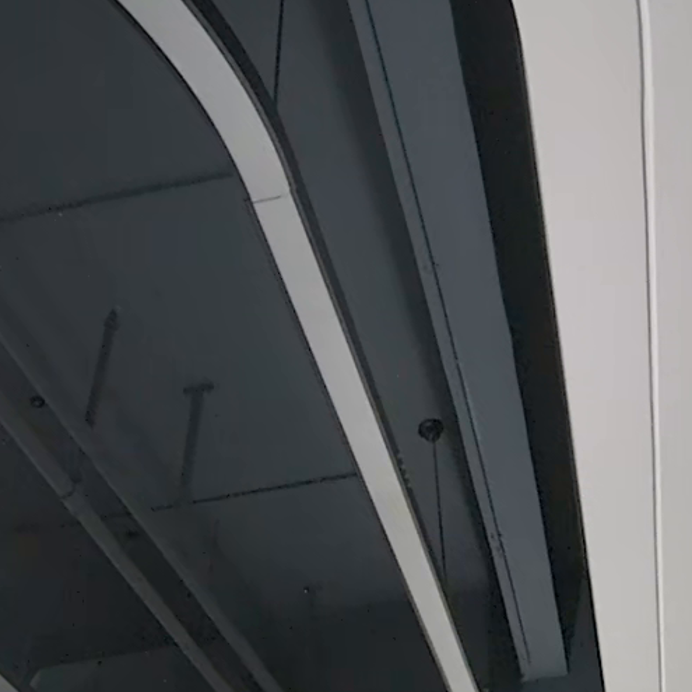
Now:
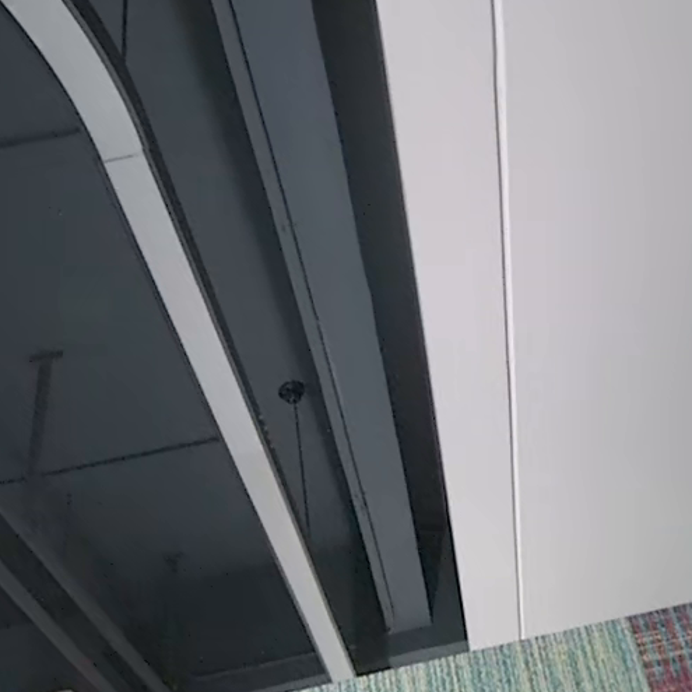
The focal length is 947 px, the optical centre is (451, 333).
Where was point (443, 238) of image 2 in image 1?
[586, 279]
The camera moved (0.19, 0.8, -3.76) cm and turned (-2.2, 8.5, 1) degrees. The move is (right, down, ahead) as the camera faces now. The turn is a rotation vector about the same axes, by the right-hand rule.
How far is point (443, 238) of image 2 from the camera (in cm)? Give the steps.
In image 1: (586, 279)
Lens distortion: small
Without the rotation = (586, 279) rotated by (2.2, -8.5, -1) degrees = (444, 242)
Parallax in y = 242 - 238 = 4 px, too small to triangulate
Depth ~ 205.2 cm
